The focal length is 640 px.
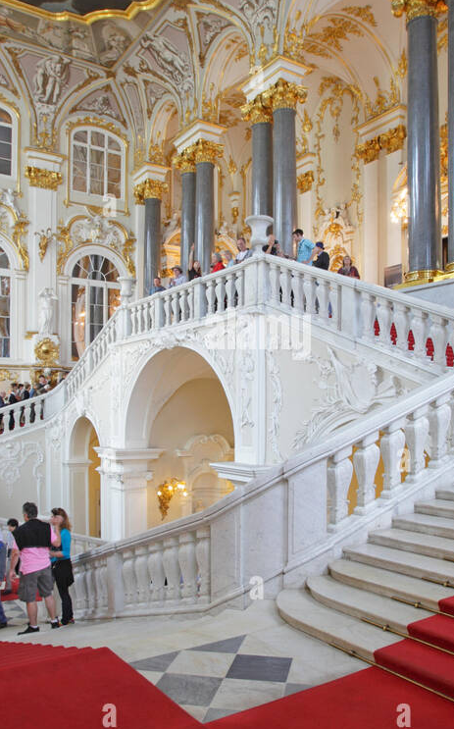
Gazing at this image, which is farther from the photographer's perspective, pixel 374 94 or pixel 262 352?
pixel 374 94

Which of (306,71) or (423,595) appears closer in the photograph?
(423,595)

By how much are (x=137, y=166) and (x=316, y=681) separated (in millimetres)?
21910

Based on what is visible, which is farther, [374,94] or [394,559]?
[374,94]

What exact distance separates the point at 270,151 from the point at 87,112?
32.9 ft

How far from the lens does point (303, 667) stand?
338 cm

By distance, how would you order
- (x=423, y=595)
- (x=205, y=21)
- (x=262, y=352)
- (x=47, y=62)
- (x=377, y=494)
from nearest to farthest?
1. (x=423, y=595)
2. (x=377, y=494)
3. (x=262, y=352)
4. (x=205, y=21)
5. (x=47, y=62)

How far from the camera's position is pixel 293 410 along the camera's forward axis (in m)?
8.65

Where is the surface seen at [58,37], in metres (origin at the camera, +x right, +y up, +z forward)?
(-5.40, 10.52, 21.15)

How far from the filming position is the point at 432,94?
11.2 meters

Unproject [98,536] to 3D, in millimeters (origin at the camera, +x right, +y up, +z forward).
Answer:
(-3286, -4437, 16534)

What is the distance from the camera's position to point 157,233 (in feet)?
74.3

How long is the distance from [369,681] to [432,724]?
0.48 metres

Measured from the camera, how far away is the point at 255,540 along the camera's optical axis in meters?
4.58

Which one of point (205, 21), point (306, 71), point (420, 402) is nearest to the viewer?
point (420, 402)

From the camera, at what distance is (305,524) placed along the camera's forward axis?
4.68 m

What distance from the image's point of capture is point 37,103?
2176cm

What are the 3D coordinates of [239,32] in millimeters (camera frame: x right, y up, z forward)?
(363, 8638, 16875)

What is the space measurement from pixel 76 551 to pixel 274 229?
8.64 meters

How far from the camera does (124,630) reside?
4887 millimetres

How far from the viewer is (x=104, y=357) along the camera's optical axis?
13953 millimetres

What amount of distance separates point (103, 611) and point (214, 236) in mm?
13679

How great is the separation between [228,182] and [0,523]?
1565 cm
